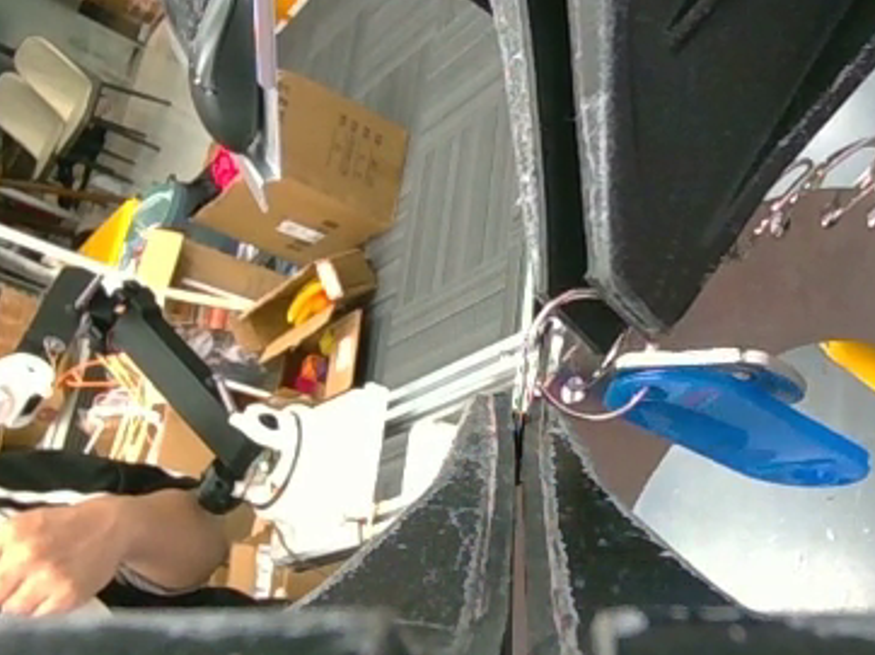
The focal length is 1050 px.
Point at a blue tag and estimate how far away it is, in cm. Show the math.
Position in the image: (721, 409)
Edge pixels: (720, 464), (764, 370)
Size in pixels = √((764 - 720)² + (464 - 370)²) = 104 px
Physical size ≈ 1.6 cm
Depth = focal length · physical size / size in pixels = 1050 · 1.6 / 104 = 16.2 cm
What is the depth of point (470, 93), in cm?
303.6
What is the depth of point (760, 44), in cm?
14.2
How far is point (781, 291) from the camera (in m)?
0.168
